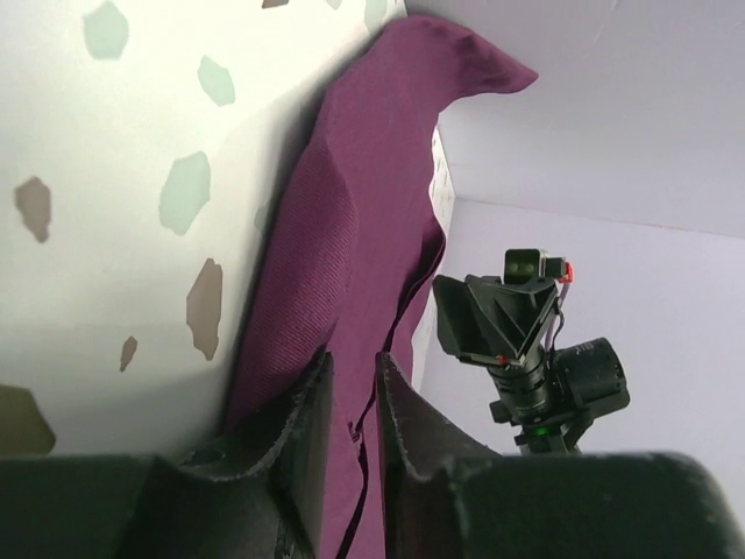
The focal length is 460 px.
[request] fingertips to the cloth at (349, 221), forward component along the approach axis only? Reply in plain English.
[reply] The cloth at (349, 221) lies ahead of the gripper tips, along the gripper axis, by 1.2 centimeters.
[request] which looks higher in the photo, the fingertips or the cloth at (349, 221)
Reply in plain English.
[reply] In the photo, the cloth at (349, 221) appears higher than the fingertips.
